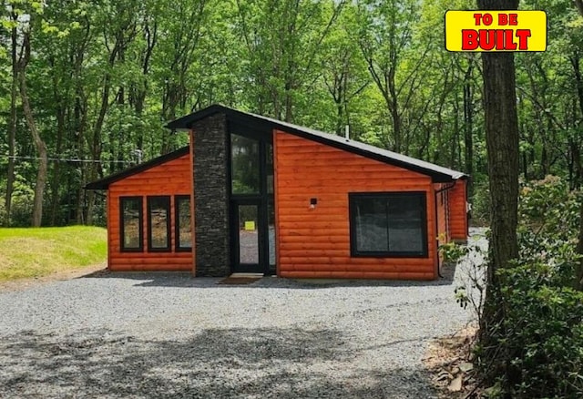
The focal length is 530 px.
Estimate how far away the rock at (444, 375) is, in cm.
497.7
